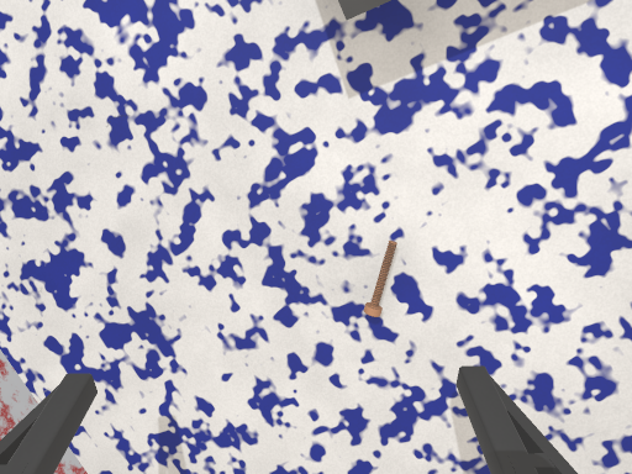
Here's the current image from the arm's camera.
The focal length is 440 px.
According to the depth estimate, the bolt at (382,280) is 14.1 cm from the camera.
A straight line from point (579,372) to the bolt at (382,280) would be 6.8 cm long.
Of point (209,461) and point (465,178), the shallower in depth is point (465,178).
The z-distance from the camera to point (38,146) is 16.1 cm.
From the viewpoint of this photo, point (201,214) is 15.3 cm away.
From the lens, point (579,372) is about 13.8 cm away.
